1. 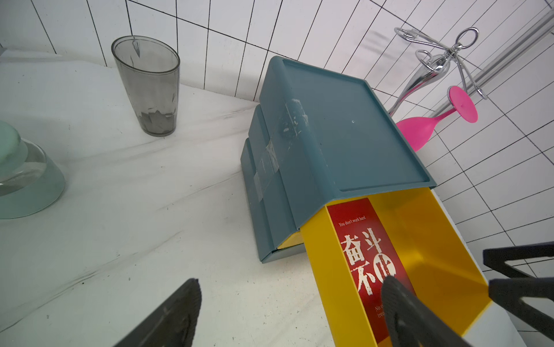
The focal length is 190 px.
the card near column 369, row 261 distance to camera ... 235 millimeters
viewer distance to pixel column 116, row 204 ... 291 millimeters
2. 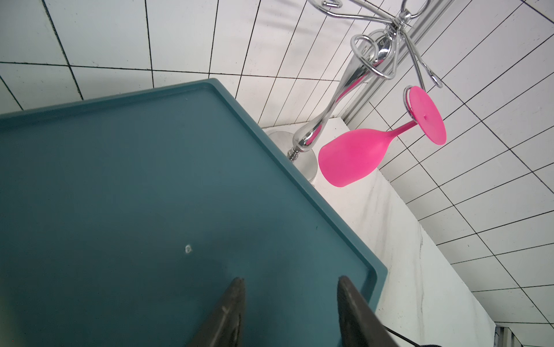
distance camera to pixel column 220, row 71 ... 316 millimeters
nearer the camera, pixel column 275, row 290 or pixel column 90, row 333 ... Pixel column 90, row 333
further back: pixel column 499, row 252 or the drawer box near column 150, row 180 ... Pixel column 499, row 252
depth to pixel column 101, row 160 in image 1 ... 314 millimeters
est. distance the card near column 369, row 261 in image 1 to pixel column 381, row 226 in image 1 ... 58 millimeters
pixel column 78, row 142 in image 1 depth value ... 314 millimeters
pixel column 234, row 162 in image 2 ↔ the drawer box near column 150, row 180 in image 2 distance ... 51 millimeters
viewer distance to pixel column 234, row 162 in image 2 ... 140 millimeters
